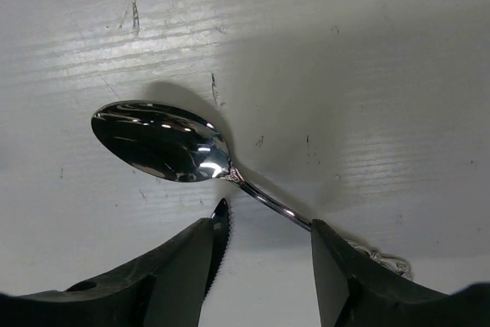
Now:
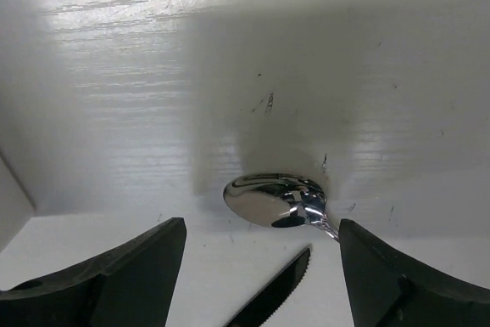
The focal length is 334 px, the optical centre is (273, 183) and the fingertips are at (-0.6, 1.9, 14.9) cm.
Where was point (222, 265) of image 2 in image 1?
[141, 229]
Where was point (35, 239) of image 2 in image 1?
out of view
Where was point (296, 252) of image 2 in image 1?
[213, 207]
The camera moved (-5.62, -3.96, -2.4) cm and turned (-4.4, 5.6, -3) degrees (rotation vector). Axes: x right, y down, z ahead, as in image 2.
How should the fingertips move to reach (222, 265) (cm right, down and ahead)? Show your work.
In image 1: (141, 229)
Lens distortion: small
Without the rotation = (141, 229) rotated by (4.4, -5.6, 3) degrees = (101, 196)
Shift in x = 101 - 222 = -121 px
Pixels from centre = 101 - 273 = -172 px
Depth = (focal length * move right - pixels from centre * move ahead) / shift = (334 * (-5.62) - (-172) * (-2.4)) / (-121) = (-1877.08 - 412.8) / (-121) = -2289.88 / (-121) = 18.9 cm
Right of the camera = (x - centre x) * depth / focal length = (222 - 273) * 18.9 / 334 = -2.9 cm
Down from the camera = (y - centre y) * depth / focal length = (265 - 183) * 18.9 / 334 = 4.6 cm
From the fingertips = (right, down, depth) - fingertips = (-2.9, 4.6, 18.9) - (-0.6, 1.9, 14.9) = (-2.3, 2.7, 4.0) cm
Would closing now pinch that exact spot? no
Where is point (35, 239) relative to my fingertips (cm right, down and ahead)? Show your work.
In image 1: out of view, so can't triangulate
Depth by eye: about 18.0 cm
Right of the camera: about -13.1 cm
Down from the camera: about 3.0 cm
From the fingertips = (right, down, depth) - fingertips = (-13.1, 3.0, 18.0) - (-0.6, 1.9, 14.9) = (-12.5, 1.1, 3.1) cm
Would closing now pinch that exact spot? no
